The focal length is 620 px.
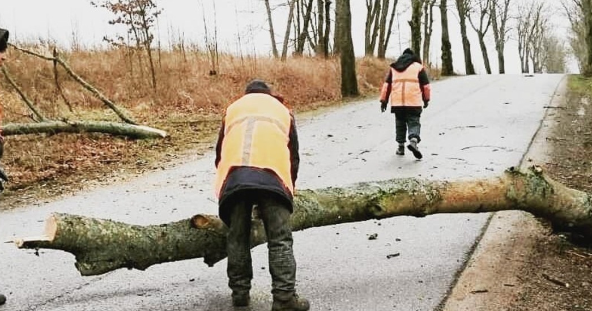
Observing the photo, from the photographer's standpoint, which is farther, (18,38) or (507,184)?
(18,38)

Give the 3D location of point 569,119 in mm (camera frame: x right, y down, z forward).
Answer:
(5677, -742, 12879)

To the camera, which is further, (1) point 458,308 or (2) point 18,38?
(2) point 18,38

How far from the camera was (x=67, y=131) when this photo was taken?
36.8 feet

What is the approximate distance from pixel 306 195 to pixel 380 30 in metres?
29.0

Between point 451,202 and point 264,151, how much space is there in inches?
78.1

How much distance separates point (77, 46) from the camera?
18.5 metres

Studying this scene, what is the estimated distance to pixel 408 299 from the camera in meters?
4.51

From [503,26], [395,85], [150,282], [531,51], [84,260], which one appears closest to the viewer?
[84,260]

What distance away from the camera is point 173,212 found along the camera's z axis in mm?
7162

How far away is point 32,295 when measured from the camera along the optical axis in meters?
4.79

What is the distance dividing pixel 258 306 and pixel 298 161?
108cm

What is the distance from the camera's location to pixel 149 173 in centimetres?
954

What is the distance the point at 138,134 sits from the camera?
1192 cm

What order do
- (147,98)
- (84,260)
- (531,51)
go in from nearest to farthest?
(84,260), (147,98), (531,51)

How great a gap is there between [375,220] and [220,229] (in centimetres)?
237

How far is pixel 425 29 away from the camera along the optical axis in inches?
1524

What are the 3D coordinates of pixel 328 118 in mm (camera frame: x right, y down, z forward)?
(784, -879, 14884)

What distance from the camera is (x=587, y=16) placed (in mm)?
30224

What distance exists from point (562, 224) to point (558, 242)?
0.32 metres

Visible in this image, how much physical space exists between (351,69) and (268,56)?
4.17m

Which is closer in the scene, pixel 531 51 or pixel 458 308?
pixel 458 308

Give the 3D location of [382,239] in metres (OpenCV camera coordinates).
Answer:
(0.82, 0.80, 5.91)
